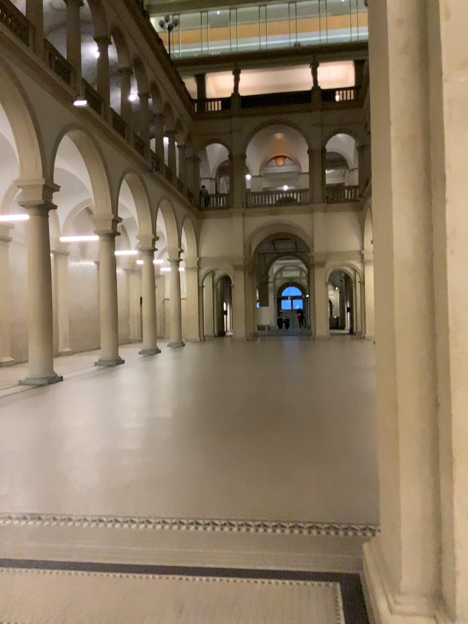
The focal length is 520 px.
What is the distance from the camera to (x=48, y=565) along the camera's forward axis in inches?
128

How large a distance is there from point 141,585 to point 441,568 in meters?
1.70

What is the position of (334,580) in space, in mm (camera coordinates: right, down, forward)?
(584, 1590, 2998)

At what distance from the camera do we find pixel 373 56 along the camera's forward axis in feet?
8.69

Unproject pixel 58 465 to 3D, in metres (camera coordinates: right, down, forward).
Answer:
(-1.67, 1.54, 4.97)

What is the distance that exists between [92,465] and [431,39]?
4.46 m

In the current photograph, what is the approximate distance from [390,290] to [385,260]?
139 millimetres

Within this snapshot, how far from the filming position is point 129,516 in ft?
13.1

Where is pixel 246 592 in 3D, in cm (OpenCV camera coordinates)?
(7, 159, 288)

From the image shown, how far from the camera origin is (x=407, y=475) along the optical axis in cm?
232

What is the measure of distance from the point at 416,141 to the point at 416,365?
99 cm

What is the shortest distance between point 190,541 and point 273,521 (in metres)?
0.65

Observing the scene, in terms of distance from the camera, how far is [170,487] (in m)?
4.56

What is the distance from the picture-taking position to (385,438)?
2475 millimetres

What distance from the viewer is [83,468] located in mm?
4945

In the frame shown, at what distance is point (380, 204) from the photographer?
94.6 inches

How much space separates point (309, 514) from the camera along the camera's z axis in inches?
156
